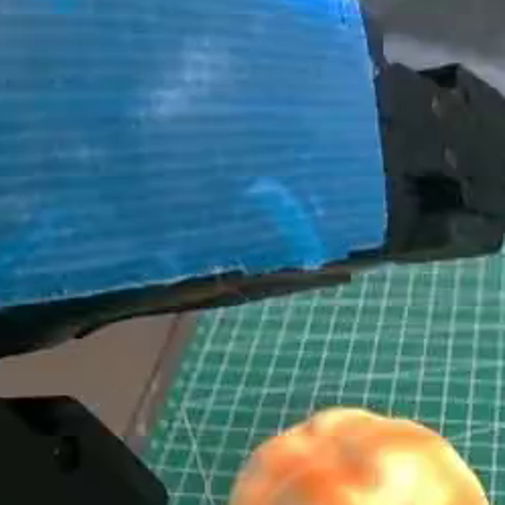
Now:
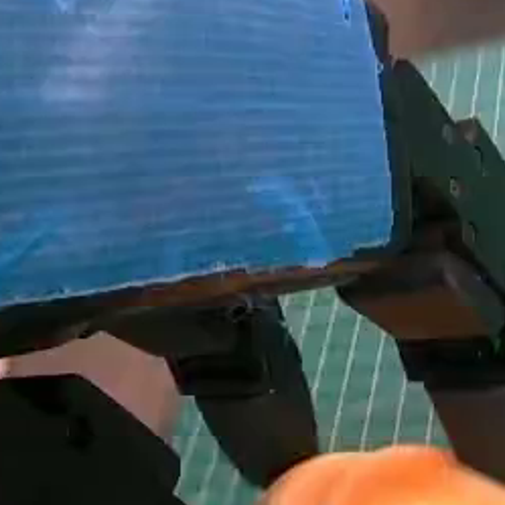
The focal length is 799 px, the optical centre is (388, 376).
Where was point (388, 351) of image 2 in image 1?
hidden
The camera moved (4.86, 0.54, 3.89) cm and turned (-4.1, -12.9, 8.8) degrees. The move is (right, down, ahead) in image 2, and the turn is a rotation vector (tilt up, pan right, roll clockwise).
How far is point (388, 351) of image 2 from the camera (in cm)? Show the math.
Match in image 1: hidden, so can't triangulate
Depth by eye ≈ 24.3 cm
